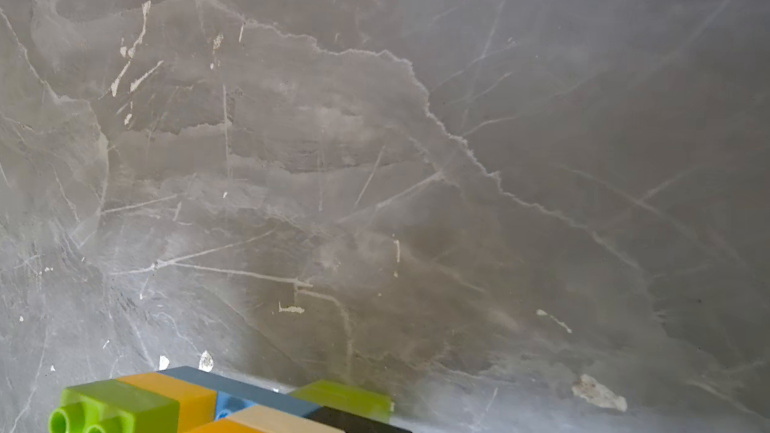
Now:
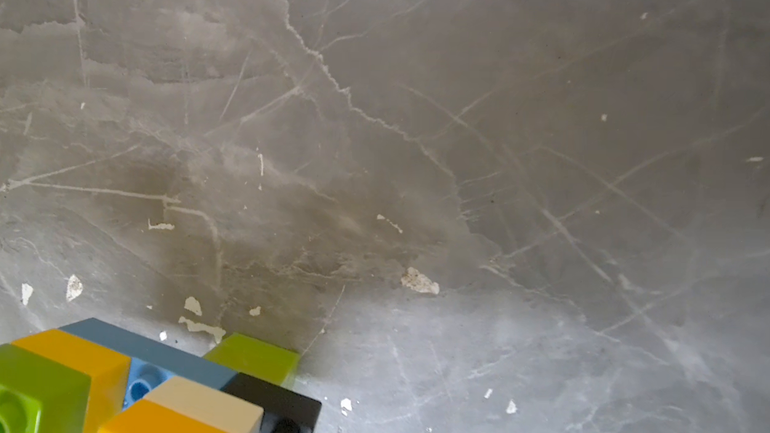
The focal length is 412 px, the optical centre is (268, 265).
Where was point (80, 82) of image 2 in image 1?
[223, 173]
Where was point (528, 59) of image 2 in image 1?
[739, 133]
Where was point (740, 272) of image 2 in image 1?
out of view
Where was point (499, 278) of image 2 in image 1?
[719, 400]
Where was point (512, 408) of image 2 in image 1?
out of view
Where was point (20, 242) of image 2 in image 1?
[161, 316]
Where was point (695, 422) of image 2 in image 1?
out of view
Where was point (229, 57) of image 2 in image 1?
[365, 146]
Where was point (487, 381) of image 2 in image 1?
out of view
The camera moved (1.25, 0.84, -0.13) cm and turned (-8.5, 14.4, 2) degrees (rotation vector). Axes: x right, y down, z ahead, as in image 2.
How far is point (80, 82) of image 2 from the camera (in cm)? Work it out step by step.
In image 1: (223, 173)
Lens distortion: small, but non-square pixels can throw off triangulation
Depth ≈ 20.8 cm
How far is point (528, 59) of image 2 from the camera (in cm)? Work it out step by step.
In image 1: (739, 133)
Lens distortion: small, but non-square pixels can throw off triangulation
Depth ≈ 16.0 cm
